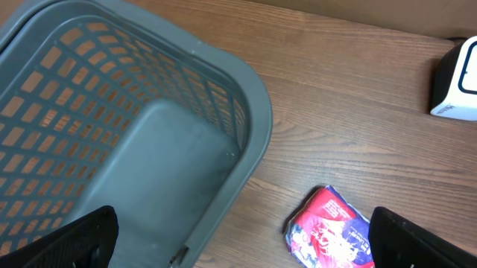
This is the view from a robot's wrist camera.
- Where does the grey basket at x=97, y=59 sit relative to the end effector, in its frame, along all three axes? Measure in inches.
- Left 7.9 inches, up 0.7 inches, forward 11.1 inches.
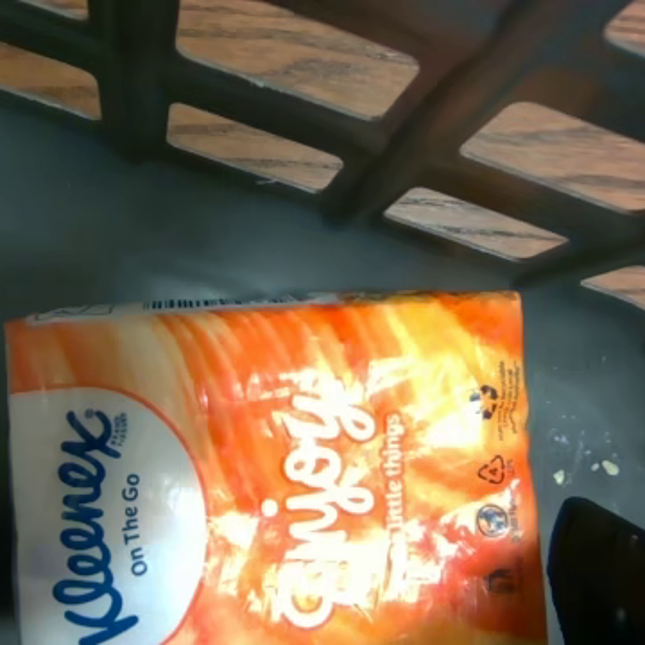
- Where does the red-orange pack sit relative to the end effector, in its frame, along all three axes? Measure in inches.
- Right 0.2 inches, up 0.7 inches, back 0.5 inches.
